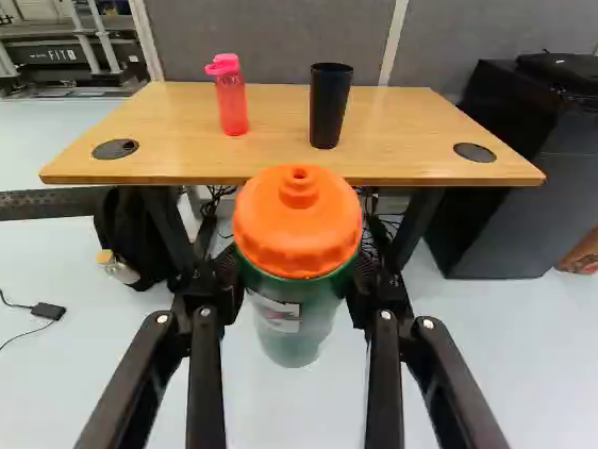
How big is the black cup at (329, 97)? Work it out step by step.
Real size ≈ 18.1 cm
Edge pixels: (327, 148), (332, 62)
Size in pixels = √((332 - 327)² + (148 - 62)²) = 86 px
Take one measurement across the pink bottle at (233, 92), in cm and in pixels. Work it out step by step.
Real size ≈ 6.1 cm
Edge pixels: (217, 97), (244, 90)
Size in pixels = √((244 - 217)² + (97 - 90)²) = 28 px
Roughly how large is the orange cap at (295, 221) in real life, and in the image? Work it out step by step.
Real size ≈ 6.3 cm
Edge pixels: (233, 221), (361, 221)
Size in pixels = 361 - 233 = 128 px
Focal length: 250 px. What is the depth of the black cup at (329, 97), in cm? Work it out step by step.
Depth = focal length · real size / size in pixels = 250 · 18.1 / 86 = 52.6 cm
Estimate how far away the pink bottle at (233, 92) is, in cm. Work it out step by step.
Depth = focal length · real size / size in pixels = 250 · 6.1 / 28 = 54.5 cm
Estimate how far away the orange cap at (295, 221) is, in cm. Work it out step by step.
Depth = focal length · real size / size in pixels = 250 · 6.3 / 128 = 12.3 cm
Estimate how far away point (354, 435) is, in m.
0.726
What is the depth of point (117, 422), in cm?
7.9
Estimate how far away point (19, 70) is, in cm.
249.2
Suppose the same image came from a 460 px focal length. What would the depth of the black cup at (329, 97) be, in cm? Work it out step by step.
Depth = focal length · real size / size in pixels = 460 · 18.1 / 86 = 96.8 cm
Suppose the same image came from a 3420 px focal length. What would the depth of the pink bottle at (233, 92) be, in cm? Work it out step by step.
Depth = focal length · real size / size in pixels = 3420 · 6.1 / 28 = 745.1 cm
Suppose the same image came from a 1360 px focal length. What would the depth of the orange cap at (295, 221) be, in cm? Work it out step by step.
Depth = focal length · real size / size in pixels = 1360 · 6.3 / 128 = 66.9 cm
